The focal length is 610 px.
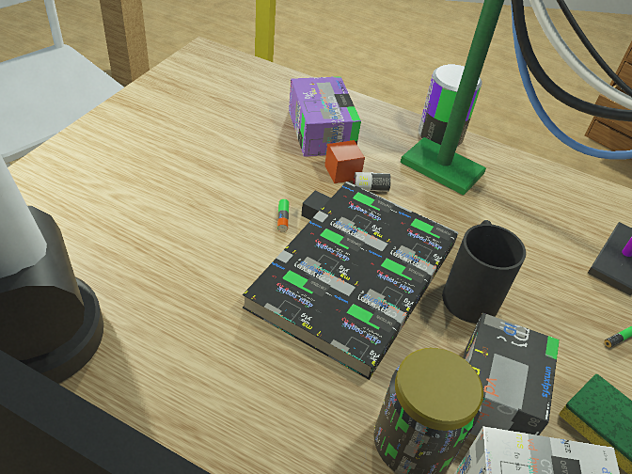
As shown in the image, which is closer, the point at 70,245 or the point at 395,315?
the point at 395,315

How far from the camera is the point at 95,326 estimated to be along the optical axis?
25.13 inches

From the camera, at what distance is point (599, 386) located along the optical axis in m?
0.656

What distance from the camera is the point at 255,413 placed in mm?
622

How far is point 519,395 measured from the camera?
587mm

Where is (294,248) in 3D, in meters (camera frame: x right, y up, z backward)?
(-0.026, -0.015, -0.753)

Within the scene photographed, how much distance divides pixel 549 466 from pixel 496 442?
0.039 m

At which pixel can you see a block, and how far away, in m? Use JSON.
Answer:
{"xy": [313, 204], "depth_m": 0.815}

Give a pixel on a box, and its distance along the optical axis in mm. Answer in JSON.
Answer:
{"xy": [322, 114], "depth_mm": 898}

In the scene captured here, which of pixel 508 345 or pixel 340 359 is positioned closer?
pixel 508 345

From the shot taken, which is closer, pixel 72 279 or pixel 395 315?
pixel 72 279

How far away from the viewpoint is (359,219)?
0.801m

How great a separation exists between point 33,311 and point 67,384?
111 millimetres

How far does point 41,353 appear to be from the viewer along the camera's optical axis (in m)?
0.595

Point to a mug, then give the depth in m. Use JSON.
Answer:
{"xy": [479, 278], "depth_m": 0.679}

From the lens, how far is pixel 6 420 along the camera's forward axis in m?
0.277

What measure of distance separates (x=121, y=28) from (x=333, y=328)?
210.1 centimetres

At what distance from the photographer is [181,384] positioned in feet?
2.091

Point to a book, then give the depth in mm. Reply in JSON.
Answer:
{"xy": [352, 277], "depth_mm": 729}

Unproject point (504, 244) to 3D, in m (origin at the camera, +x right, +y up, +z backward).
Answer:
(0.220, -0.009, -0.717)

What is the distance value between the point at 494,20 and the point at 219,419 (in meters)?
0.566
